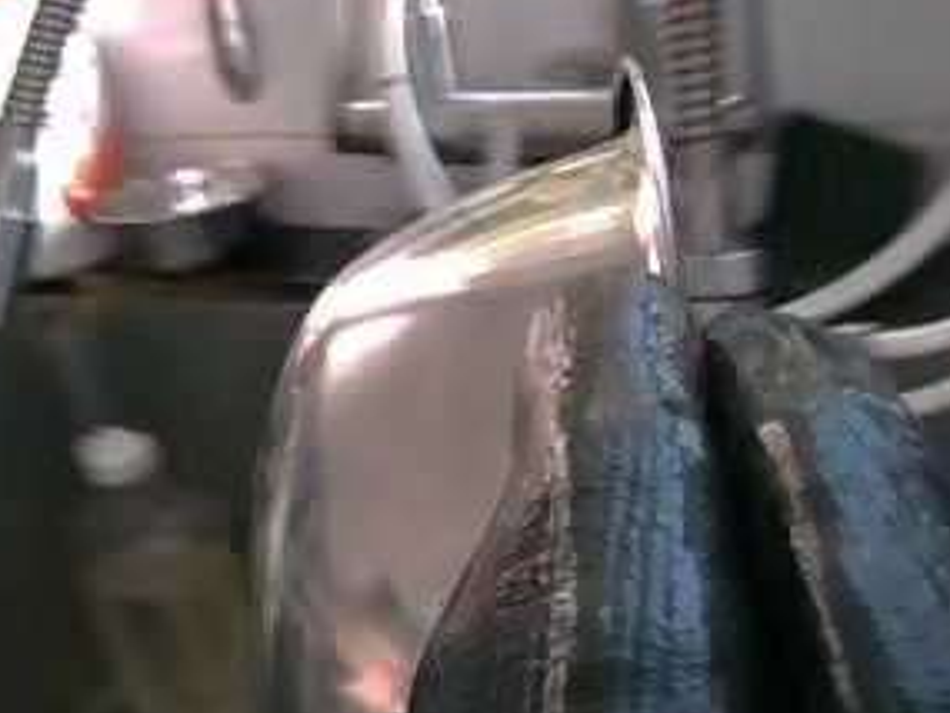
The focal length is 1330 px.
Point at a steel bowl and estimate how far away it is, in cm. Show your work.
Location: (175, 221)
Endpoints: (98, 228), (251, 214)
Size in the image = sqrt((251 - 98)^2 + (228 - 214)^2) = 154 px
Real size ≈ 7.8 cm
Distance = focal length * real size / size in the image = 1330 * 7.8 / 154 = 67.4 cm
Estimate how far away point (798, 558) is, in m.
0.066
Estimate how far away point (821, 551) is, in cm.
6.5
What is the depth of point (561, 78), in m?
0.550
